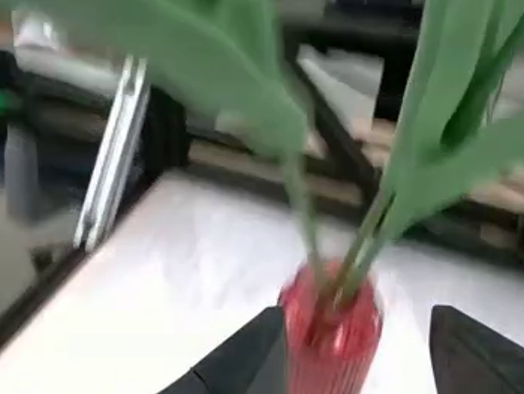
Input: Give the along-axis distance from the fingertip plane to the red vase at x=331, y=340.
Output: 9.4 centimetres
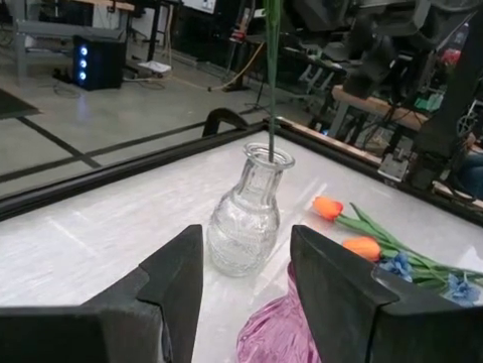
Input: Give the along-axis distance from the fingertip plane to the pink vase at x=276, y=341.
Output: 7.2 centimetres
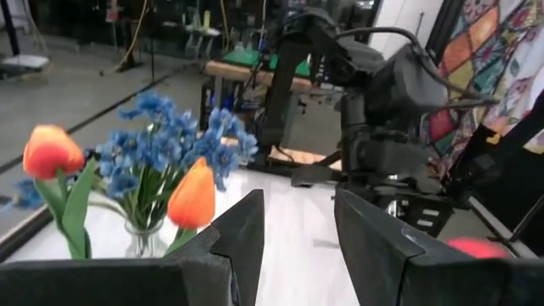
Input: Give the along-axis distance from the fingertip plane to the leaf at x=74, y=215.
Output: 9.2 centimetres
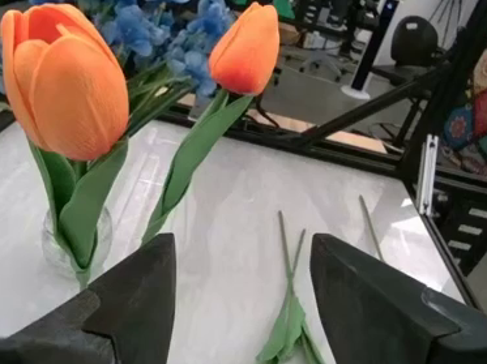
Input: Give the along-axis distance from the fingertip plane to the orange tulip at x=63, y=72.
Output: 1.1 centimetres
